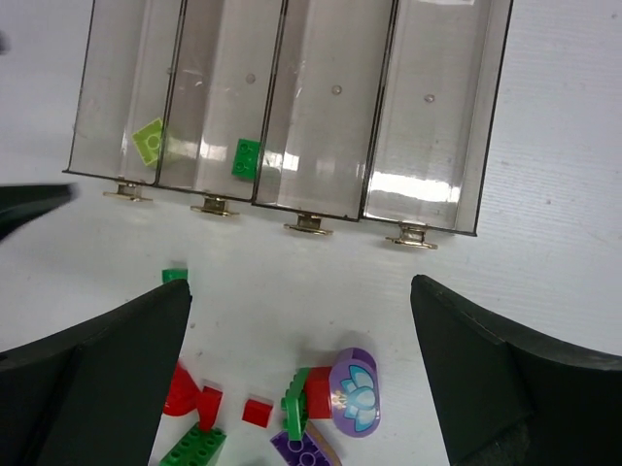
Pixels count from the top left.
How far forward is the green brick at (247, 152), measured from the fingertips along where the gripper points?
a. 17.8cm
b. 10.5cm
a.
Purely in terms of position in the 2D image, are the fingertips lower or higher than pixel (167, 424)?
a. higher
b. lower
a.
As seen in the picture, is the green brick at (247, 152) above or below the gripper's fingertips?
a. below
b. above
b.
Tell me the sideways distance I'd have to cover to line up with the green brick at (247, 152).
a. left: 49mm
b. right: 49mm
a.
